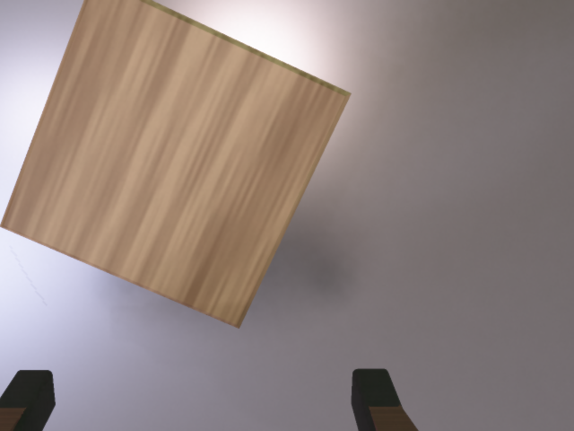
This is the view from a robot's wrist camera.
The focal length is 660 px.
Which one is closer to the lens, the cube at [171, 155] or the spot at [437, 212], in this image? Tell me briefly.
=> The cube at [171, 155] is closer to the camera.
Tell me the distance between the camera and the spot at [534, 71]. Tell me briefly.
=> Roughly 6.5 in.
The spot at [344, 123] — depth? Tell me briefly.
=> I'd say 6.5 in.
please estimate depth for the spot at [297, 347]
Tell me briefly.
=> Maybe 7.0 in.
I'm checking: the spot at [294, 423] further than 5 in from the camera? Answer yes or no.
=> Yes
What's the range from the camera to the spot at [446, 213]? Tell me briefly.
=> Its depth is about 6.7 in.
